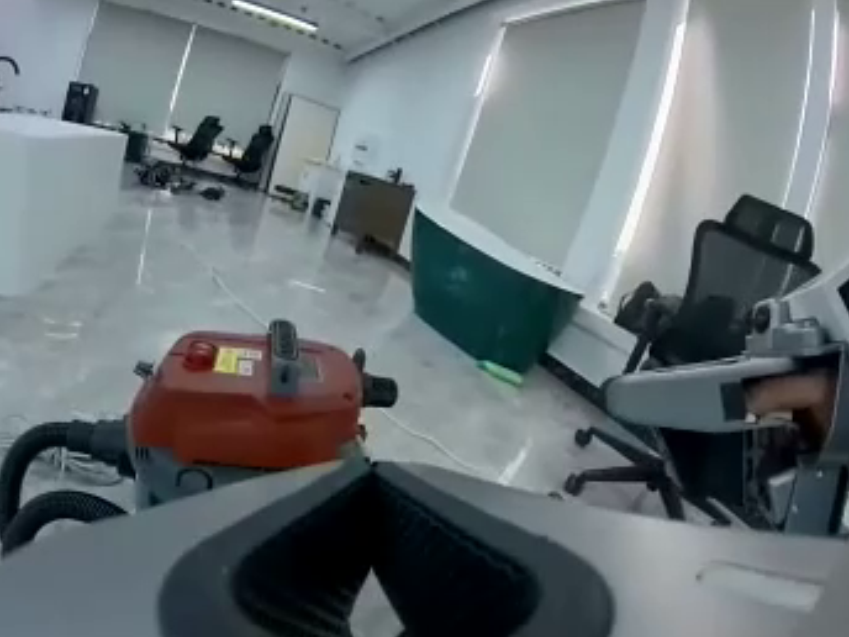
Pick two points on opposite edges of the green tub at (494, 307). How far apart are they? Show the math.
Real span ≈ 93.5 cm
Edges: (414, 252), (552, 338)
Span in pixels = √((552 − 414)² + (338 − 252)²) = 163 px
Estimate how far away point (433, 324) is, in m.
2.178
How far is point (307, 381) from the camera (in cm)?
44.5
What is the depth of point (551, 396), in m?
1.730
